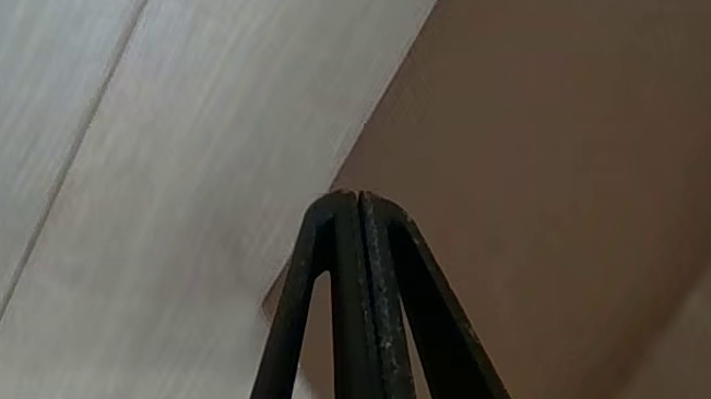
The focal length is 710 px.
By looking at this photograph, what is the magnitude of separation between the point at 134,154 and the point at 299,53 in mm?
53

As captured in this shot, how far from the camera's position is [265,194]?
0.219 meters

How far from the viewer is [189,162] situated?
199 millimetres

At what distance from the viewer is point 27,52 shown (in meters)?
0.162

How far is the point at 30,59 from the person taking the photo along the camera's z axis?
162 millimetres

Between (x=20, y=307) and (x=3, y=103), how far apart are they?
0.215 feet

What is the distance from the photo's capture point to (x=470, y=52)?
210mm

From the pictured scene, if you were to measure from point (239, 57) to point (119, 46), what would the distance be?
0.032m

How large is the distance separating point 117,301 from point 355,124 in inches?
3.61

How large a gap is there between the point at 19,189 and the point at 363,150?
100 mm

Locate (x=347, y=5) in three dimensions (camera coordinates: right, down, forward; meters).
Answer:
(-0.003, -0.052, 0.196)

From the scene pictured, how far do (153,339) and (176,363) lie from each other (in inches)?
0.64

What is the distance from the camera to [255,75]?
19.4cm

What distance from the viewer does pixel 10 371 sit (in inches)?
8.21

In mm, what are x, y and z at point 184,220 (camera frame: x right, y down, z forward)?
(-52, 6, 209)

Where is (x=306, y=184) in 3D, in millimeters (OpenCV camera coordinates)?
(-16, -4, 224)

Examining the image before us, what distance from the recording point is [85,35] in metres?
0.166

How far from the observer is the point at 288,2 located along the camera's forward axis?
0.187 metres
